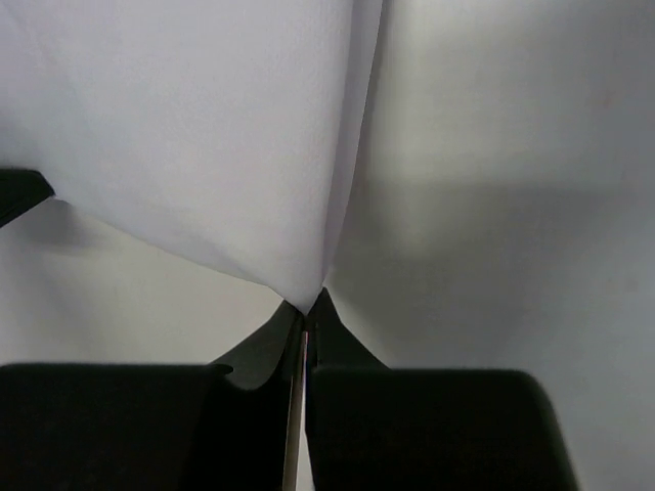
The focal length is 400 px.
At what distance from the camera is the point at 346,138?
5.06 inches

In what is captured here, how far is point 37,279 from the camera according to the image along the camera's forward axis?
312 mm

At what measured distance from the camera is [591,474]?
6.09 inches

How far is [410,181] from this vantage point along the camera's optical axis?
5.07 inches

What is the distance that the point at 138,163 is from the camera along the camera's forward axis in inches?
7.09

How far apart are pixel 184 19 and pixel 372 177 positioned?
82mm

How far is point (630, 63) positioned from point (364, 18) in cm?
6.5

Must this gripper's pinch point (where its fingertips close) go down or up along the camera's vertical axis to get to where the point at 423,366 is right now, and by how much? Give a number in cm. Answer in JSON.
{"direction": "down", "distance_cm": 3.2}

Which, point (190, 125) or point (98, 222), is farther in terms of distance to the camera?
point (98, 222)

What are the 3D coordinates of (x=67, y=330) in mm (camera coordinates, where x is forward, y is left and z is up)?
(337, 222, -67)

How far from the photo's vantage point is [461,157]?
0.118m

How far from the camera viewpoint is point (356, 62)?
0.378 feet

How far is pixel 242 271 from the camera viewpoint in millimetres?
184

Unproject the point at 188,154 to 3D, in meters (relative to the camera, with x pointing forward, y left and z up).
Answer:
(0.164, 0.057, 0.040)

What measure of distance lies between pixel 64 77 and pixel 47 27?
0.019 m

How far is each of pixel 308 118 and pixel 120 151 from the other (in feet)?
0.338

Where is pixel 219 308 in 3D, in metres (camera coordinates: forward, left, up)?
(0.214, 0.058, -0.030)

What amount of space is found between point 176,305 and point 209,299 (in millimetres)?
32

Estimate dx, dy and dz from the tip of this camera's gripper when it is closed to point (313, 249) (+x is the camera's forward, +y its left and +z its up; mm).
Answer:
(4, -1, 18)

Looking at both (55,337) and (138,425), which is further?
(55,337)

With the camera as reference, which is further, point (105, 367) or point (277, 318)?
point (277, 318)

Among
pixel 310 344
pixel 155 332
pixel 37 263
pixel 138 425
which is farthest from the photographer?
pixel 37 263

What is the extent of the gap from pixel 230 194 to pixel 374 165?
6.4 centimetres

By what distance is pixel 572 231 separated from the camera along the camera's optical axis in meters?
0.114

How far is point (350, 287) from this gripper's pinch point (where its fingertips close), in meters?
0.021

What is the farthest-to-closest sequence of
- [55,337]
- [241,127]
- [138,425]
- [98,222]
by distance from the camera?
[55,337]
[98,222]
[241,127]
[138,425]

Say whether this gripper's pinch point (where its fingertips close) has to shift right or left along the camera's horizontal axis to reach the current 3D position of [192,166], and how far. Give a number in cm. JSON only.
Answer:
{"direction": "left", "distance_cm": 5.0}
